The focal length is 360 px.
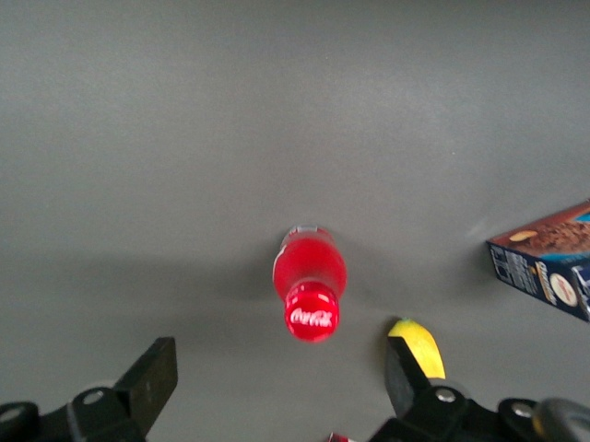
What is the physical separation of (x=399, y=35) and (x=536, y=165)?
184mm

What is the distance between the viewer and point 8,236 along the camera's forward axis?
35.7 cm

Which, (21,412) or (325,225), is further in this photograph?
(325,225)

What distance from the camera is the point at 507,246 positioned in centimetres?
32.0

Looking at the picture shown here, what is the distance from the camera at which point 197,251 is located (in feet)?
1.170

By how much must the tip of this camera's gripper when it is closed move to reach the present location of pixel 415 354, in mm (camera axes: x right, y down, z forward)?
(114, 67, 164)

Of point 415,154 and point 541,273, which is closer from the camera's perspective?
point 541,273

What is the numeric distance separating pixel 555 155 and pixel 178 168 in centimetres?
37.0

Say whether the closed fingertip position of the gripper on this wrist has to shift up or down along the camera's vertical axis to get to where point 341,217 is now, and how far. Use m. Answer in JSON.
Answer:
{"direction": "up", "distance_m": 0.057}

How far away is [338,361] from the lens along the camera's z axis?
1.206 ft

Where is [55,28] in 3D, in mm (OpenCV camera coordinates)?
(-232, -185, 336)

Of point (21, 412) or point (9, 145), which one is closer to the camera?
point (21, 412)

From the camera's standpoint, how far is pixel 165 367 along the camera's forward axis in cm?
13.2

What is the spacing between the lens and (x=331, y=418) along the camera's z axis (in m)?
0.374

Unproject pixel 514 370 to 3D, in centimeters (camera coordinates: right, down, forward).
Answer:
(22.5, 15.6, 36.7)

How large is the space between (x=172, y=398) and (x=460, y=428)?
1.192 ft

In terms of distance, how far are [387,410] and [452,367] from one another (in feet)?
0.266

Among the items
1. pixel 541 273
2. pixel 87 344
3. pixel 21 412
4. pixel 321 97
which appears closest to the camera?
pixel 21 412

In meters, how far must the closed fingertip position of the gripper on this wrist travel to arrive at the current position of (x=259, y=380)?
0.246

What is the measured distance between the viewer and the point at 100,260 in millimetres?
358

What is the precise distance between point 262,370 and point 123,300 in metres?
0.160

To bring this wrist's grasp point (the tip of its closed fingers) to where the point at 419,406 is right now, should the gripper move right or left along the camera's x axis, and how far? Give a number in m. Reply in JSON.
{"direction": "right", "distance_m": 0.041}

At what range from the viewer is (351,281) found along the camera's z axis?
0.359 m

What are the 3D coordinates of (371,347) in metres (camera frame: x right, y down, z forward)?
(0.074, 0.131, 0.366)

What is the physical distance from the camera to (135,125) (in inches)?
13.56

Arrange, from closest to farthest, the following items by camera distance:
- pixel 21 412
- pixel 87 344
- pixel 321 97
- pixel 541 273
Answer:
pixel 21 412, pixel 541 273, pixel 321 97, pixel 87 344

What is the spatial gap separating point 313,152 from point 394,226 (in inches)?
4.26
